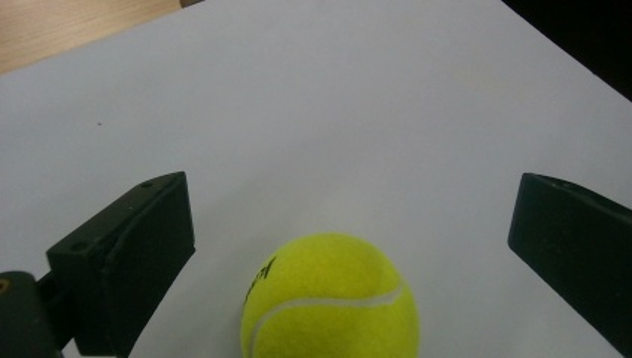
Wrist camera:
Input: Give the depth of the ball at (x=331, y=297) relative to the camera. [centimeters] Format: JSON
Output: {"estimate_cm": 10.0}
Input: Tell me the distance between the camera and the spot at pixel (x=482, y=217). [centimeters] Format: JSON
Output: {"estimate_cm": 20.7}
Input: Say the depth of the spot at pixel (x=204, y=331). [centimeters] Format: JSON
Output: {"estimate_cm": 14.3}
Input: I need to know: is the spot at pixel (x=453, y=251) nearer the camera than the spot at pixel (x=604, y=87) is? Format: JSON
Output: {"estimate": true}
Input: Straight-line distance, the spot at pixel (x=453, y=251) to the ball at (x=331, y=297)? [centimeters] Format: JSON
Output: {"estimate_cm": 12.0}
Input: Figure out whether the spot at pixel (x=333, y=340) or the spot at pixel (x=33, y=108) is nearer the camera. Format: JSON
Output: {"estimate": "spot at pixel (x=333, y=340)"}
